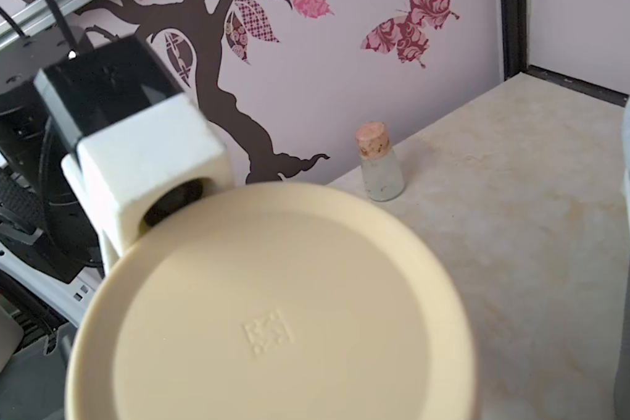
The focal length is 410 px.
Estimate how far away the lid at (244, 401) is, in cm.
7.1
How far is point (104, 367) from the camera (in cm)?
7.9
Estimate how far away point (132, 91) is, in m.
0.105
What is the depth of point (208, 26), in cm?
64.6
